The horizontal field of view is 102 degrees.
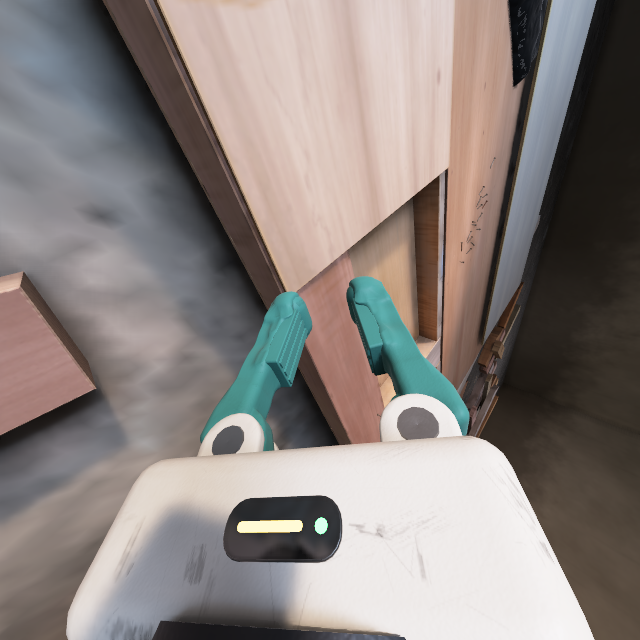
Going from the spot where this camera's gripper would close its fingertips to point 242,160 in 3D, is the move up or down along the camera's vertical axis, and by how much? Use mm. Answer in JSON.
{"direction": "up", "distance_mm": 84}

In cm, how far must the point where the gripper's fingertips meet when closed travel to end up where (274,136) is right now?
11.3

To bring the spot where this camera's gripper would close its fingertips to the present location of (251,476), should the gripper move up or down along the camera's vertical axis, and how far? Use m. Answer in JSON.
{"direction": "down", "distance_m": 0.036}

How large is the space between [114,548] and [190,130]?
17.9 centimetres

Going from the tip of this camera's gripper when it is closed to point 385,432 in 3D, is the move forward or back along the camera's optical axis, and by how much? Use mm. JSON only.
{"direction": "back", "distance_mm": 61}

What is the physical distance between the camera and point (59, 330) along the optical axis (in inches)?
6.25

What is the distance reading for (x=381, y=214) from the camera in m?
0.25

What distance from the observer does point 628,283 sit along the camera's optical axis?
5.660 ft

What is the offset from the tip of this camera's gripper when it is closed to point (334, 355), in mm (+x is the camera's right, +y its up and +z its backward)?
(11, -45, -153)

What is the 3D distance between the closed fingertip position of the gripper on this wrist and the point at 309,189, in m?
0.11

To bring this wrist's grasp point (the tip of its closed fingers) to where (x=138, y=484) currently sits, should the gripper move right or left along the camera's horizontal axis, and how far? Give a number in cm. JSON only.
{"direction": "left", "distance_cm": 4.1}

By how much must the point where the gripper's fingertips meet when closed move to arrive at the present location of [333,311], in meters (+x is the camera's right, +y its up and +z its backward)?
(0.009, 0.001, -0.130)

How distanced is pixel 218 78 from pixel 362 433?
40.5 cm

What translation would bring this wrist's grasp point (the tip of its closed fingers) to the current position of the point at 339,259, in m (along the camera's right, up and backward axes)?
(0.014, 0.048, -0.114)

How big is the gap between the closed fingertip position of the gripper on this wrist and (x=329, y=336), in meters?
0.14

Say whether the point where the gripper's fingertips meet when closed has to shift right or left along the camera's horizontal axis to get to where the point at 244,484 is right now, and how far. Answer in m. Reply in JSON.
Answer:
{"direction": "left", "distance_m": 0.018}

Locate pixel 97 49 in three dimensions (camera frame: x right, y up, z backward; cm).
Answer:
(-13.2, 16.0, -15.3)

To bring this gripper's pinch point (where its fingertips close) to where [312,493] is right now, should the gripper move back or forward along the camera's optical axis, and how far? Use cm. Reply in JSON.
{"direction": "back", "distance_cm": 8.0}

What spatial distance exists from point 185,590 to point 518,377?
357.7cm

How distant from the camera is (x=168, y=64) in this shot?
0.12 m
